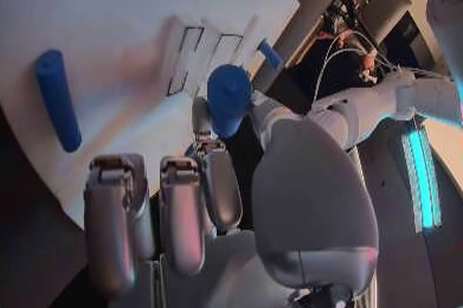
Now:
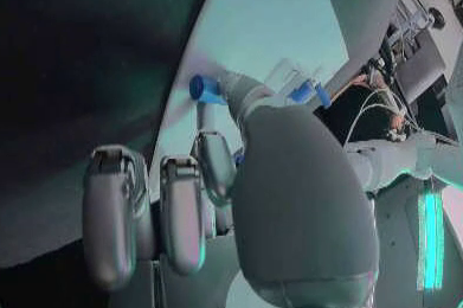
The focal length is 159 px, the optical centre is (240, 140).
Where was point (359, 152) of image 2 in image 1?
[330, 108]
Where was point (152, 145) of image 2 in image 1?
[52, 193]
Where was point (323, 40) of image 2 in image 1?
out of view
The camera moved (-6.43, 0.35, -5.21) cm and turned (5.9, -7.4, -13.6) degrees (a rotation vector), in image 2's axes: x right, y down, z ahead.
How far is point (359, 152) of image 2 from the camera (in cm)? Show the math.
In image 1: (330, 108)
Lens distortion: too large to triangulate
Estimated depth ≈ 35.6 cm
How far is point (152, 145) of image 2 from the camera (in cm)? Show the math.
In image 1: (52, 193)
Lens distortion: too large to triangulate
Estimated depth ≈ 14.2 cm
